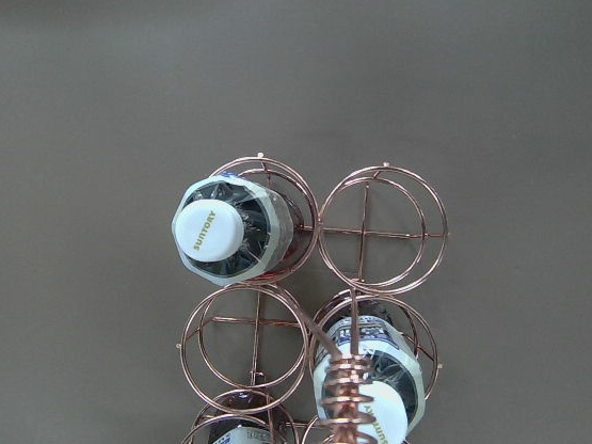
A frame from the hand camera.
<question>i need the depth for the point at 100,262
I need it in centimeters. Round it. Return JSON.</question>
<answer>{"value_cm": 44}</answer>
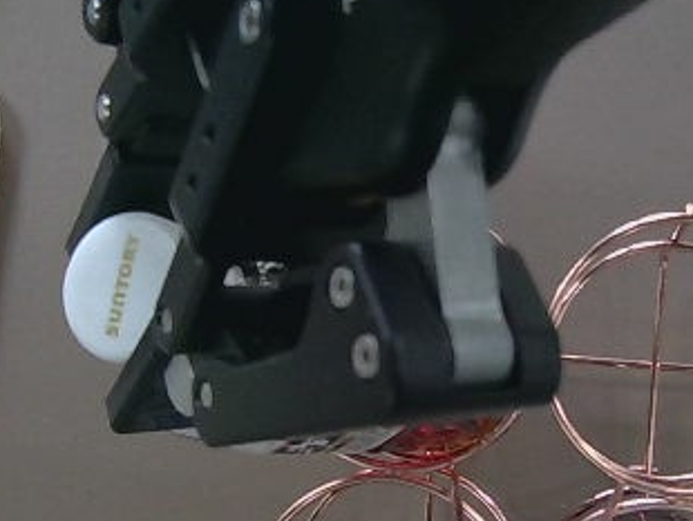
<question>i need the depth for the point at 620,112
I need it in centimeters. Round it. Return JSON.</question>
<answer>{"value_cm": 46}</answer>
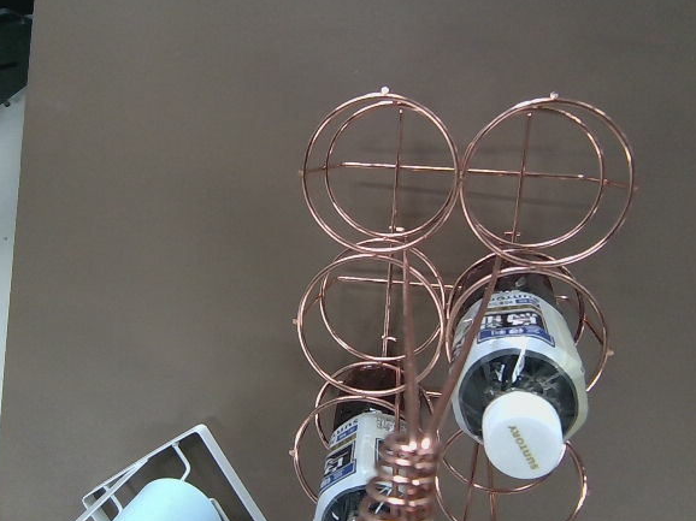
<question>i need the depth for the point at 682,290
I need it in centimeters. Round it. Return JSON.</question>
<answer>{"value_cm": 41}</answer>
